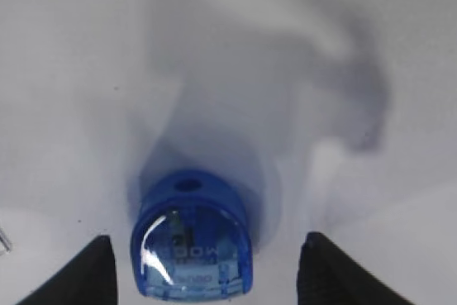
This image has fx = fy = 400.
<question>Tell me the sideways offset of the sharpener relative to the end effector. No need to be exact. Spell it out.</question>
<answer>left four millimetres</answer>
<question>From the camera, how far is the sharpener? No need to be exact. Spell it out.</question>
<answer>one hundred seventeen millimetres</answer>
